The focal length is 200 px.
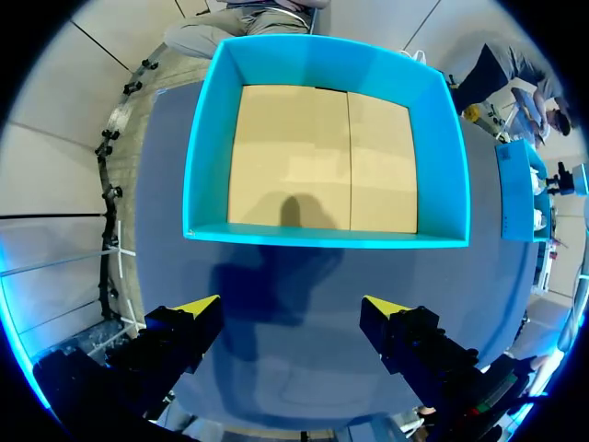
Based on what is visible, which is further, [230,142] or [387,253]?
[387,253]

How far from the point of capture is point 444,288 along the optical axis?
339 millimetres

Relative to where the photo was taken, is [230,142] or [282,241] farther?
[230,142]

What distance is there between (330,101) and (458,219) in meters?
0.307

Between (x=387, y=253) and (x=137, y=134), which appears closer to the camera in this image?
(x=387, y=253)

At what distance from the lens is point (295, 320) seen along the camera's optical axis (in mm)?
338

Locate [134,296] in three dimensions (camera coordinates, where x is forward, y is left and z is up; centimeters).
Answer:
(109.8, 126.7, -57.5)

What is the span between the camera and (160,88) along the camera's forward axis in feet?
3.412

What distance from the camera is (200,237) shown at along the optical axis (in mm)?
189

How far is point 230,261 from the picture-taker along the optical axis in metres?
0.332

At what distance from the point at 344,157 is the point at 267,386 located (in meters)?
0.528

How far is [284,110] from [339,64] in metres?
0.133

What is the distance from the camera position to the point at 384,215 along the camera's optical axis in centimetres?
32.8

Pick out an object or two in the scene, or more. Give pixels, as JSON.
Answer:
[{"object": "teal shoebox", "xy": [322, 236]}]

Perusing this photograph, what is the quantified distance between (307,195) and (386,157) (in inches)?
6.80

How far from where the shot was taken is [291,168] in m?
0.323

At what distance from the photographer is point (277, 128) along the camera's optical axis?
0.319 m

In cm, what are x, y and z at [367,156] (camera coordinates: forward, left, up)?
(32.4, -13.8, 12.7)
